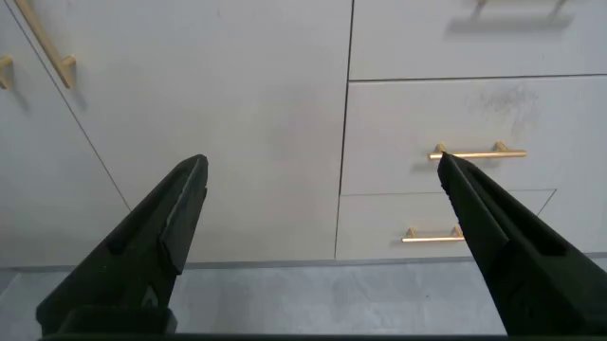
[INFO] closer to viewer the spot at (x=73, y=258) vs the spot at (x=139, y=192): The spot at (x=139, y=192).
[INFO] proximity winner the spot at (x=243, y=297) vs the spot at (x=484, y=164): The spot at (x=484, y=164).
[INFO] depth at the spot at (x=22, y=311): 28.8 inches.
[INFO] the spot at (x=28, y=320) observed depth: 28.6 inches.
